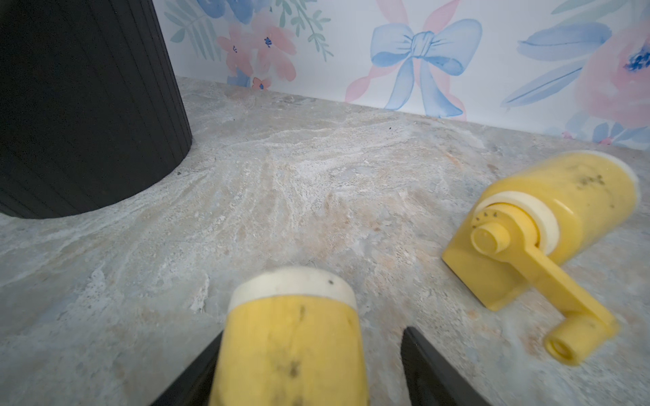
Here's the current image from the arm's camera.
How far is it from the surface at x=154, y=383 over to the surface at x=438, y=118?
39.7 centimeters.
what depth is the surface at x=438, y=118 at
33.3 centimeters.
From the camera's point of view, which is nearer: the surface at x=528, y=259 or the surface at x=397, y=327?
The surface at x=528, y=259.
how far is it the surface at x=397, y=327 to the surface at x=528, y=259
7.9 centimeters.
